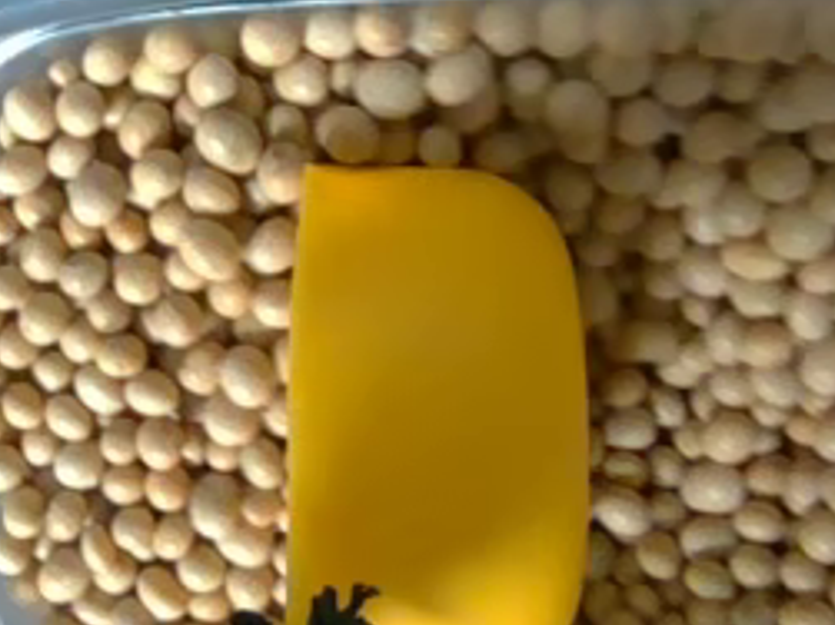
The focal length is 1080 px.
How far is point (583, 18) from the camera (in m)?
0.113
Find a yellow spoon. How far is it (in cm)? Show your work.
Pixel: (440, 450)
Opposite edges: (292, 428), (588, 435)
Size in the image = √((588 − 292)² + (435 − 428)²) = 296 px
Physical size ≈ 3.2 cm
Depth = focal length × physical size ÷ size in the image = 1080 × 3.2 ÷ 296 = 11.7 cm
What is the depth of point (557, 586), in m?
0.115
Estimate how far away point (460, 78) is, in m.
0.118
